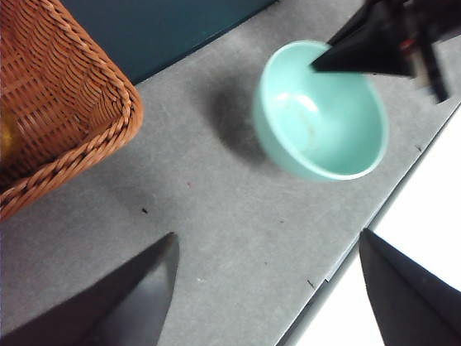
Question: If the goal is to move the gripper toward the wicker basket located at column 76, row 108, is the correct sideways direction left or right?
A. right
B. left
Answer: B.

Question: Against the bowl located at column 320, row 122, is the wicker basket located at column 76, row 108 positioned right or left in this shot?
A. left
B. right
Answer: A.

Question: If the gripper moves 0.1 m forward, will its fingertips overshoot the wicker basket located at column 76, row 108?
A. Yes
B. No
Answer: B.

